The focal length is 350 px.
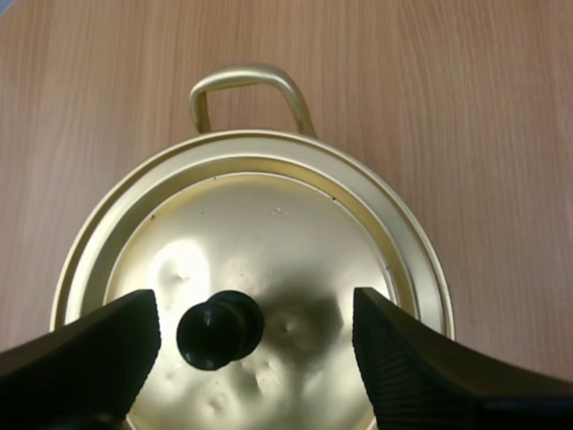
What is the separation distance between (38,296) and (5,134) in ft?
0.43

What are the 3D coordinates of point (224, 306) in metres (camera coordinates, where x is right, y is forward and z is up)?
(-0.024, 0.123, -0.033)

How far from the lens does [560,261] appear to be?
19.3 centimetres

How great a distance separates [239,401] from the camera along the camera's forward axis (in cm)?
13.9

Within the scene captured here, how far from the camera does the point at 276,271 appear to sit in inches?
5.80

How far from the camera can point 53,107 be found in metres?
0.27

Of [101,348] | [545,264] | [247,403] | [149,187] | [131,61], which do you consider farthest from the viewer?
[131,61]

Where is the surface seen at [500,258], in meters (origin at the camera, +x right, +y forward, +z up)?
(0.120, 0.199, -0.025)

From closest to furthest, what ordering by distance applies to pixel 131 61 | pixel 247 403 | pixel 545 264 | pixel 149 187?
pixel 247 403
pixel 149 187
pixel 545 264
pixel 131 61

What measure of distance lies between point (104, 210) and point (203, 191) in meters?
0.05

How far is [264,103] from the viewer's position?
23.8 centimetres

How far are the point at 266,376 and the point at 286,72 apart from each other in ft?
0.63

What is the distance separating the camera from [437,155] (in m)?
0.21

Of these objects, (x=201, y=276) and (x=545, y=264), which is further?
(x=545, y=264)

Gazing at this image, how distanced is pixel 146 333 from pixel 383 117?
7.21 inches

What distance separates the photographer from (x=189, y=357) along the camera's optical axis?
0.12 meters

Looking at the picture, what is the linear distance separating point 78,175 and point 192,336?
200 mm

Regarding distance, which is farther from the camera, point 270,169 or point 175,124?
point 175,124

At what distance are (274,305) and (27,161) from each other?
0.805 ft

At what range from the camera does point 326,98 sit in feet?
0.76

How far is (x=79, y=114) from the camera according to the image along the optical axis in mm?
264

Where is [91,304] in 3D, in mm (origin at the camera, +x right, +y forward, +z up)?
(-91, 156, -41)

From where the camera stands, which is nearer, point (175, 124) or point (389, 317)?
point (389, 317)
